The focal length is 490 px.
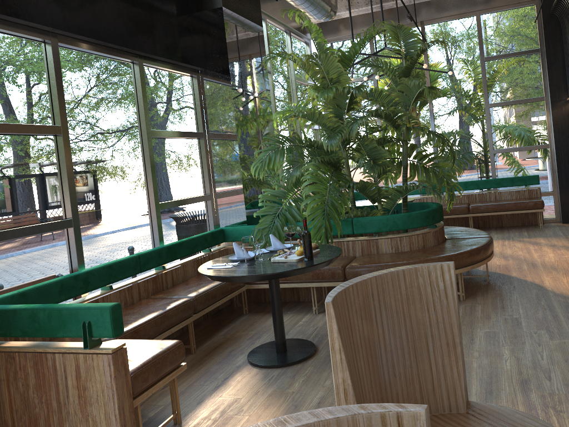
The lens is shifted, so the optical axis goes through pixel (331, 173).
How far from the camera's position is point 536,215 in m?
8.39

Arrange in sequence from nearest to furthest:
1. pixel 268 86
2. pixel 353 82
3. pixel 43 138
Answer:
pixel 43 138 → pixel 268 86 → pixel 353 82

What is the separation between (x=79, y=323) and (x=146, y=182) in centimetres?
227

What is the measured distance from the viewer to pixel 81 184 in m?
3.90

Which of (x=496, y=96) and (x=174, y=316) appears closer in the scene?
(x=174, y=316)

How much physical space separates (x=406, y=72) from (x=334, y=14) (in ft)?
8.05

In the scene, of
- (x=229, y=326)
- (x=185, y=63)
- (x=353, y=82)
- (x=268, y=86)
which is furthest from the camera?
(x=353, y=82)

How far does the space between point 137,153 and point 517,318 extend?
3622 mm

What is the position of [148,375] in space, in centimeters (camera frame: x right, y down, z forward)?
(-98, 108, 265)

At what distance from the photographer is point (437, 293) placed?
1383 mm

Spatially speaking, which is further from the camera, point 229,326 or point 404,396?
point 229,326

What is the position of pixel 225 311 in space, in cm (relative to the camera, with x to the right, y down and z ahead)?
(-111, 144, 517)

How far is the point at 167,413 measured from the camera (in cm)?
305

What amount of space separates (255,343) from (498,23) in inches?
274

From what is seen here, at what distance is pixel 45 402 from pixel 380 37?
5301 mm

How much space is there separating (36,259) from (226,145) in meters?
2.44

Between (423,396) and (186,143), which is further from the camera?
(186,143)

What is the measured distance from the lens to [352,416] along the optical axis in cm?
62

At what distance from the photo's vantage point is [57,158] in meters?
3.70

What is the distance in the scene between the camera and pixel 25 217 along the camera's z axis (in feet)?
11.2

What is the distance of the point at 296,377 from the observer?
3363 millimetres

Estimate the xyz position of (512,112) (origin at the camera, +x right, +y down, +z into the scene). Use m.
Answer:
(3.14, -1.08, 8.58)

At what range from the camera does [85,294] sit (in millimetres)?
3758
